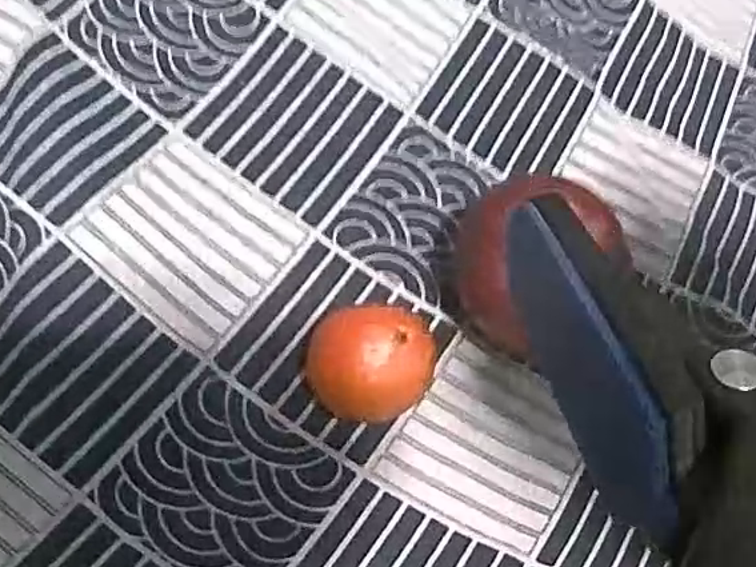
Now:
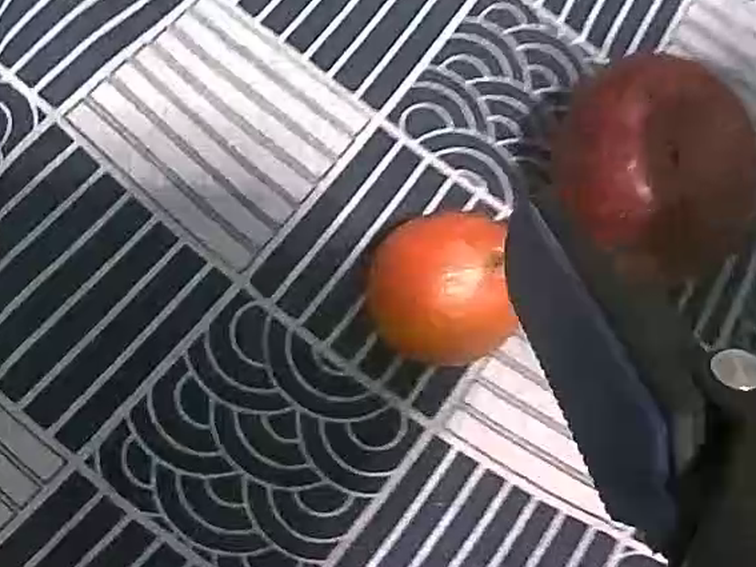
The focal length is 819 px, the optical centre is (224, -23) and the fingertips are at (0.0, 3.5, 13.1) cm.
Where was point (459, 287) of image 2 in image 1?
[382, 360]
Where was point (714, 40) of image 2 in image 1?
[605, 158]
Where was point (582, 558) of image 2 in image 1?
out of view
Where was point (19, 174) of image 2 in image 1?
[31, 278]
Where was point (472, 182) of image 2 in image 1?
[392, 281]
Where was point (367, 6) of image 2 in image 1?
[306, 143]
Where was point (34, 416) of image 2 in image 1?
[46, 461]
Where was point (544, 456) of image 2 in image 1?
[457, 496]
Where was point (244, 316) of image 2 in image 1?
[209, 386]
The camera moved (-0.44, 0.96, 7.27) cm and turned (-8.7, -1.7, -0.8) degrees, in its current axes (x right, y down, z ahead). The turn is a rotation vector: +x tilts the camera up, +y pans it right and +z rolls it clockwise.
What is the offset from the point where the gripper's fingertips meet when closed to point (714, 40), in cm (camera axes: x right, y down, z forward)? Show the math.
Match in image 1: (605, 158)
Lens distortion: too large to triangulate
Depth ≈ 28.7 cm
Right of the camera ≈ 19.7 cm
Down from the camera ≈ 2.5 cm
From the fingertips = (right, down, depth) - fingertips = (19.7, 2.5, 28.7) - (0.0, 3.5, 13.1) = (19.7, -1.0, 15.6) cm
Between the fingers? no
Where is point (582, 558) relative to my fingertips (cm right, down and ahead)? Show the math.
Match in image 1: out of view, so can't triangulate
Depth ≈ 18.0 cm
Right of the camera ≈ 10.6 cm
Down from the camera ≈ 17.2 cm
From the fingertips = (right, down, depth) - fingertips = (10.6, 17.2, 18.0) - (0.0, 3.5, 13.1) = (10.6, 13.7, 4.9) cm
Between the fingers? no
